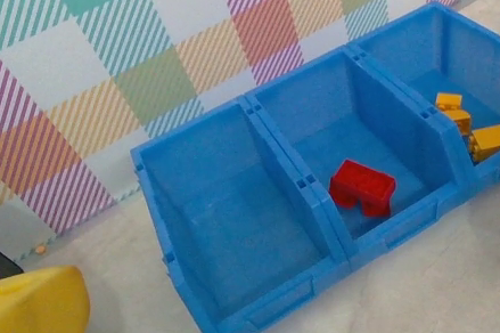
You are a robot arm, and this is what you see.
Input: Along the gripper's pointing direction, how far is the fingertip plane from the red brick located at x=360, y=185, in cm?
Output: Roughly 35.3 cm
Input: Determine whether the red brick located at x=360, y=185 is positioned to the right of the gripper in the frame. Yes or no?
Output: Yes
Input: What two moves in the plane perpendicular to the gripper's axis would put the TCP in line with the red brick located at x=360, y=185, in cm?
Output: 6.2 cm right, then 21.5 cm down
